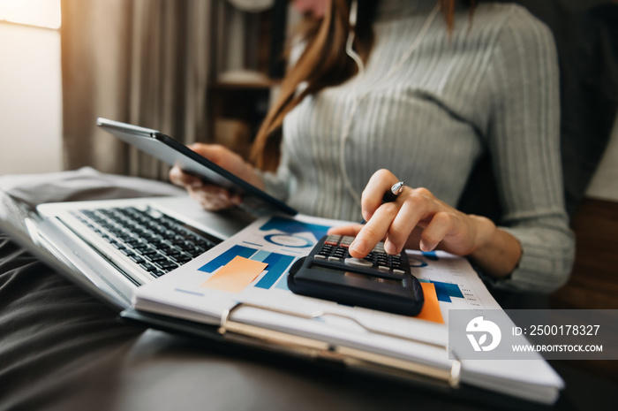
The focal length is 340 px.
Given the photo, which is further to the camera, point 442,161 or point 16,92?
point 16,92

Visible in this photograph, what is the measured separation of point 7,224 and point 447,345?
18.7 inches

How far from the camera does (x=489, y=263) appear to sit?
1.42 ft

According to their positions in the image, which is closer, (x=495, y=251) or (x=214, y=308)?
(x=214, y=308)

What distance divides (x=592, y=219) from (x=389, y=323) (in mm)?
545

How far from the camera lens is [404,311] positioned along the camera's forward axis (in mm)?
239

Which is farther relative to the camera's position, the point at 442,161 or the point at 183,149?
the point at 442,161

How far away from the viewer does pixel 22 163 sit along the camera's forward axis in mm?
764

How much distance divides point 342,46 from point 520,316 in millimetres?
605

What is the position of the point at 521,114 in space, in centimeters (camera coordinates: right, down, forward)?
(34, -14, 54)

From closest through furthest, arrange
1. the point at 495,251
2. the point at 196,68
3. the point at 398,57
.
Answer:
the point at 495,251
the point at 398,57
the point at 196,68

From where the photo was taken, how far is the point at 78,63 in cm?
111

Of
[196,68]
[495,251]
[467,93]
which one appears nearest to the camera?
[495,251]

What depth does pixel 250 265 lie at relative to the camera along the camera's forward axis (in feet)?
1.01

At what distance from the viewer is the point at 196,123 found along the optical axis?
1.52m

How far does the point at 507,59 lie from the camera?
551mm

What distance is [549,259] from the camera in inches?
18.6

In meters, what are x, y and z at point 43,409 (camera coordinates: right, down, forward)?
(-0.16, 0.12, 0.21)

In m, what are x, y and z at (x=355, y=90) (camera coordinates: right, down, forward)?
(0.09, -0.22, 0.64)

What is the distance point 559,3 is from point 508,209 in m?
0.34

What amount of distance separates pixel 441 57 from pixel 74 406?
70 cm

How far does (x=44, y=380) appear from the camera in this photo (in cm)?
23

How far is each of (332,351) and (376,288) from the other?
0.19ft
